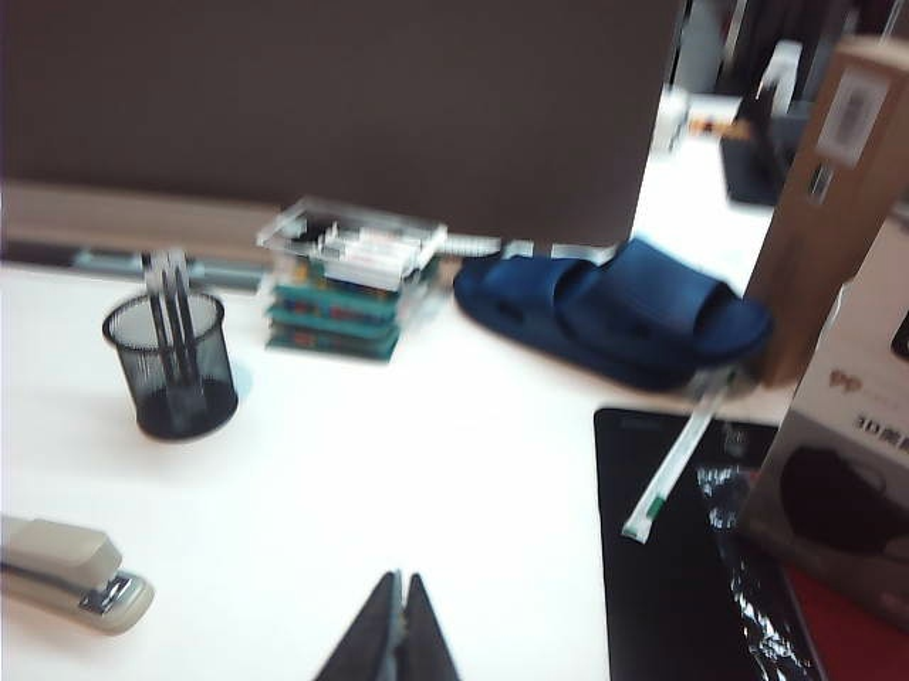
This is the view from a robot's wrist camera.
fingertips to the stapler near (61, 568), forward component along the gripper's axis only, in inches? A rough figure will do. 8
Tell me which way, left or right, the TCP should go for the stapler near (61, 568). left
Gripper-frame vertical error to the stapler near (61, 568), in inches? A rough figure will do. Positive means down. 9
